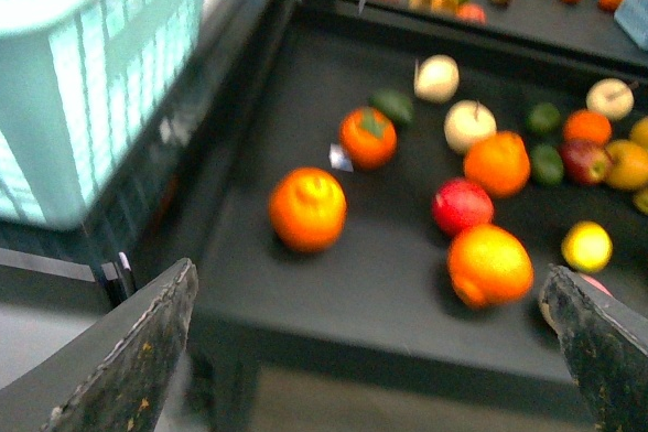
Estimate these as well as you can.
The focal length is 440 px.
Query: what's the forward distance to the teal basket near x=90, y=60 from the fingertips along the tool axis
(in inches) Use a full sentence.
Result: Counting only the direction the gripper points, the teal basket near x=90, y=60 is ahead of the jaw tips by 8 inches.
Query: Which way must you shift to be aligned with the teal basket near x=90, y=60: left or right? Use a full sentence.
Result: The teal basket near x=90, y=60 is positioned to the gripper's left.
